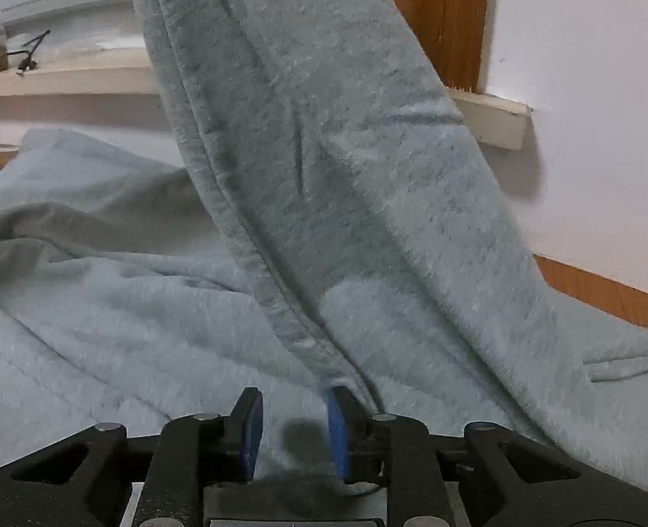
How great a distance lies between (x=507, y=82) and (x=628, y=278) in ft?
0.612

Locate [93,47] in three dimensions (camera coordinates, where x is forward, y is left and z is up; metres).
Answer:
(0.433, 0.265, 0.260)

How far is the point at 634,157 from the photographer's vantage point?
0.273 meters

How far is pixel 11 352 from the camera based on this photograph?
19.0 centimetres

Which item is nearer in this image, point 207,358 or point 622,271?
point 207,358

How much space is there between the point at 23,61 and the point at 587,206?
0.579m

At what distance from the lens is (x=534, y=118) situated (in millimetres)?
293

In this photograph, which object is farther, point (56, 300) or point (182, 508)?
point (56, 300)

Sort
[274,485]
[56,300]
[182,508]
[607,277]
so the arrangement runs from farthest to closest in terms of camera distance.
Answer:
[607,277], [56,300], [274,485], [182,508]

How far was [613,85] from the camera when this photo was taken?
0.256 meters

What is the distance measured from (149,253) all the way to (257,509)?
18.1 cm

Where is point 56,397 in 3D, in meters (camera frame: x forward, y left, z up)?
(0.175, 0.124, -0.061)

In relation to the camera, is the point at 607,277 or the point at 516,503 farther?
the point at 607,277

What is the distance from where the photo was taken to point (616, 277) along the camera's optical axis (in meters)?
0.317

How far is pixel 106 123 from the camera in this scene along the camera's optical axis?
42.0cm

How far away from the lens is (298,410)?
0.590ft

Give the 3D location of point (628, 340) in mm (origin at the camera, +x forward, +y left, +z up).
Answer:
(227, -188, -43)

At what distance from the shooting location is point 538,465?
72 mm

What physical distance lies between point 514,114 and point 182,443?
27.5 centimetres

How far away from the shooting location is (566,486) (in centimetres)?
6.2

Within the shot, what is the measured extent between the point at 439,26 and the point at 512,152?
0.107m

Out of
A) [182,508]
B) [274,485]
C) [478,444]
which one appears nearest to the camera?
[182,508]

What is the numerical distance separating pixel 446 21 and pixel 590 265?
0.219 m
